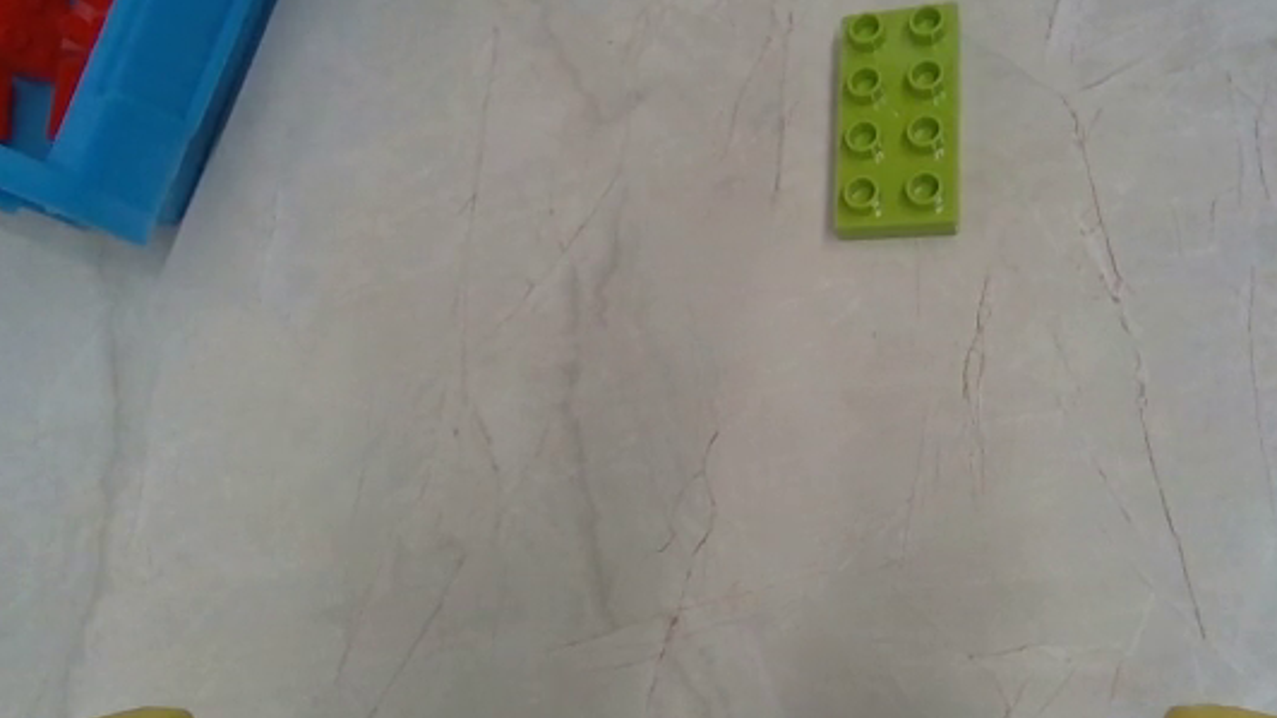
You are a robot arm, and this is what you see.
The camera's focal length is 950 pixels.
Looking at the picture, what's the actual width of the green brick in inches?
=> Roughly 1.2 inches.
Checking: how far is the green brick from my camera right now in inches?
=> 9.9 inches from the camera.
